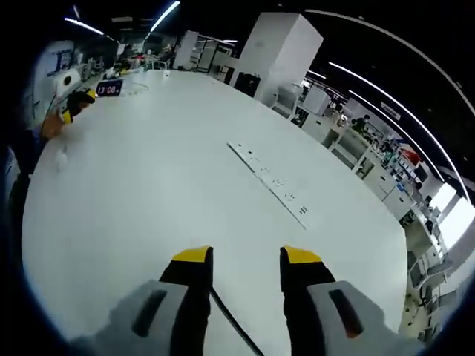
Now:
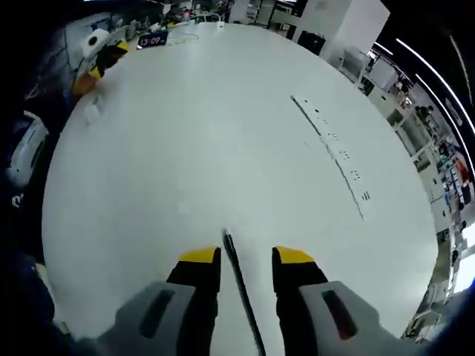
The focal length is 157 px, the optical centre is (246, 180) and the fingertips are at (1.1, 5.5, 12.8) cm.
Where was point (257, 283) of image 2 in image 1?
[226, 299]
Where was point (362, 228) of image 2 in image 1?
[306, 236]
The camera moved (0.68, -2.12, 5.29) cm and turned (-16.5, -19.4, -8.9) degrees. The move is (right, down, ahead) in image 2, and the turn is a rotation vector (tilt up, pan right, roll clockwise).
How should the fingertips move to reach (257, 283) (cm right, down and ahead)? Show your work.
Match in image 1: (226, 299)
Lens distortion: too large to triangulate
Estimated depth ~ 14.1 cm
Right of the camera ~ 1.3 cm
Down from the camera ~ 11.0 cm
Offset = (right, down, depth) - fingertips = (1.3, 11.0, 14.1) - (1.1, 5.5, 12.8) = (0.2, 5.5, 1.3) cm
Between the fingers? no
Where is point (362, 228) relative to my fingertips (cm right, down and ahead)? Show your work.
Match in image 1: (306, 236)
Lens distortion: too large to triangulate
Estimated depth ~ 19.7 cm
Right of the camera ~ 19.2 cm
Down from the camera ~ 7.8 cm
Offset = (right, down, depth) - fingertips = (19.2, 7.8, 19.7) - (1.1, 5.5, 12.8) = (18.1, 2.3, 6.9) cm
Between the fingers? no
